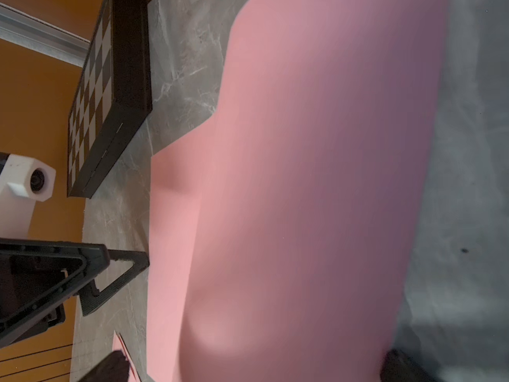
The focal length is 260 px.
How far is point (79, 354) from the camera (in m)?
0.527
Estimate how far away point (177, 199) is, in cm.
23.5
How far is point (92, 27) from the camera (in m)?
0.475
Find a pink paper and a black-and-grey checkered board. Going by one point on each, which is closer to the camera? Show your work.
Pink paper: pixel (177, 165), depth ≈ 23.9 cm
Black-and-grey checkered board: pixel (91, 105), depth ≈ 35.1 cm
Comparison: 23.9 < 35.1
Closer to the camera: pink paper
